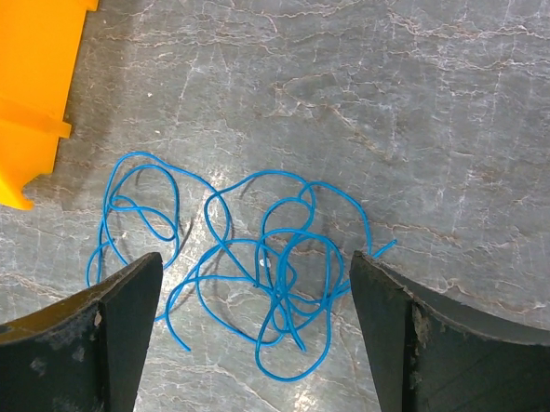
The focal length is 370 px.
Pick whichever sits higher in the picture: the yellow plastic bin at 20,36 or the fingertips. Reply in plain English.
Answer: In the picture, the yellow plastic bin at 20,36 appears higher than the fingertips.
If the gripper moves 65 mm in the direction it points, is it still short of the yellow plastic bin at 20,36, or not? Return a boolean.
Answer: True
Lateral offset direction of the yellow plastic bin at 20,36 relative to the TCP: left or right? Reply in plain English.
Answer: Measured against the claw, the yellow plastic bin at 20,36 lies left.
